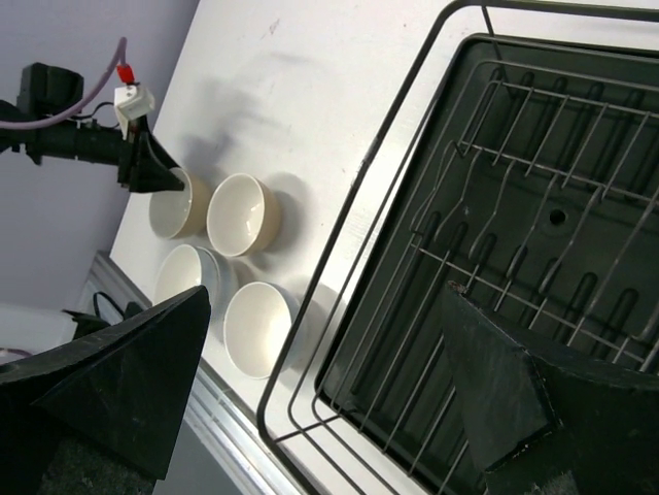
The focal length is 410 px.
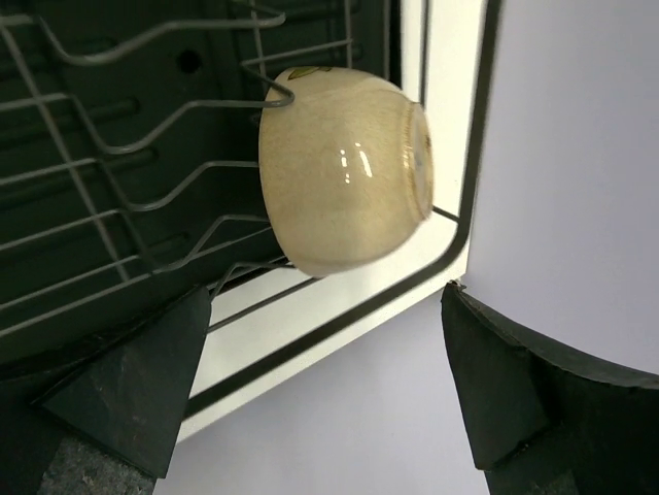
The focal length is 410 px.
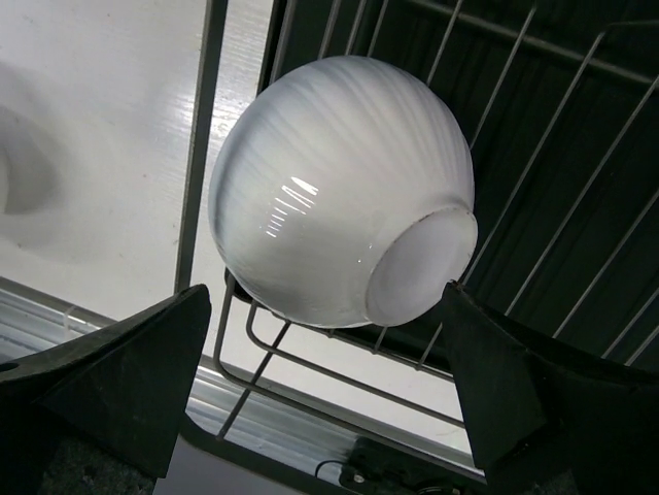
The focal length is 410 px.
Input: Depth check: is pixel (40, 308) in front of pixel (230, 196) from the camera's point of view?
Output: Nope
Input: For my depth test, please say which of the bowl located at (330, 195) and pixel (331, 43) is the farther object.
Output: Looks like pixel (331, 43).
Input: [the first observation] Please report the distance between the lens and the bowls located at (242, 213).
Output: 605 mm.
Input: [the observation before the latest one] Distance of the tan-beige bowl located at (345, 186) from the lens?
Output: About 178 mm from the camera.
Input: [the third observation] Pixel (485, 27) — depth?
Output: I'd say 199 mm.
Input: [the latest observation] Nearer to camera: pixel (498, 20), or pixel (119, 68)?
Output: Pixel (498, 20) is in front.
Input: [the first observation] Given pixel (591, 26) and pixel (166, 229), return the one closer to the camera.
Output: Pixel (591, 26) is nearer the lens.
